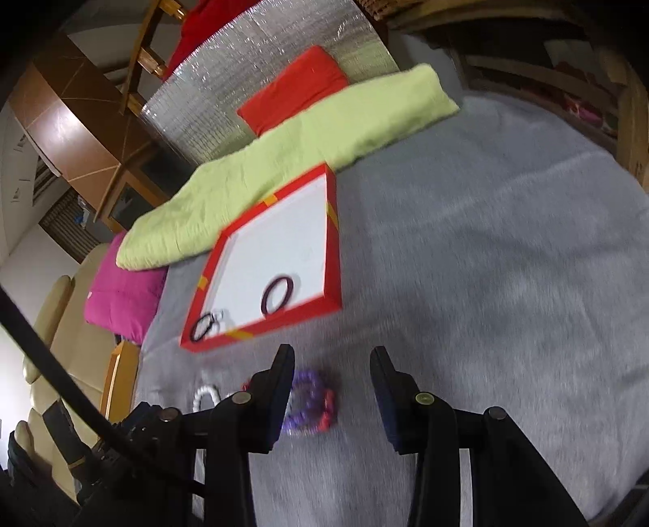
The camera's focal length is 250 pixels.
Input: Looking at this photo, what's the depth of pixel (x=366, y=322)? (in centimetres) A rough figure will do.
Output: 21 cm
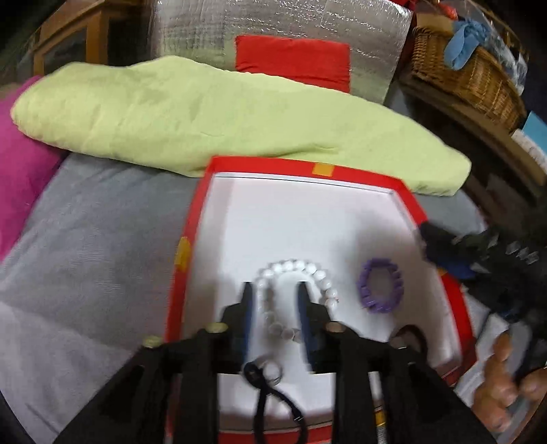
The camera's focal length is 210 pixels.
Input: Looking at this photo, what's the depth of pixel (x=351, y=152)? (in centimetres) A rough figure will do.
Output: 27 cm
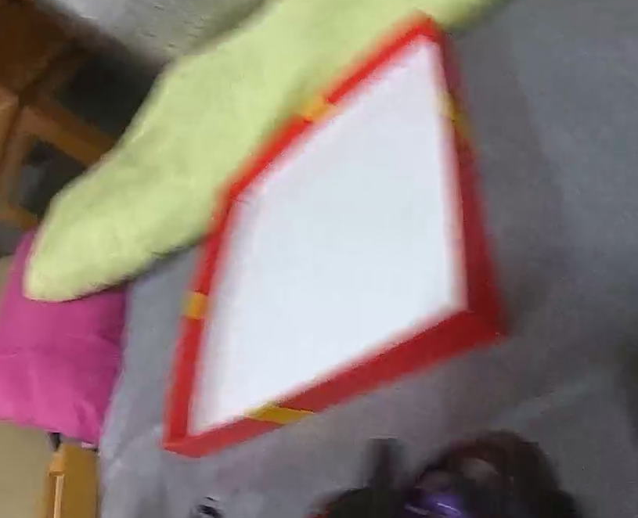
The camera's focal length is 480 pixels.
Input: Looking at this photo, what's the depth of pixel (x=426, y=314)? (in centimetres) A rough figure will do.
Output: 21 cm
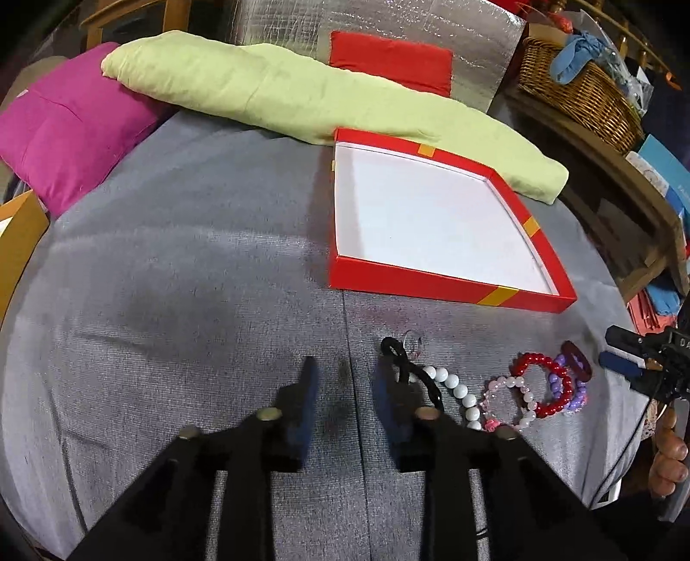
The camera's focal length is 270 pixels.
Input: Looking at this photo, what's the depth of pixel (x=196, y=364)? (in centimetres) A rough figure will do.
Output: 13 cm
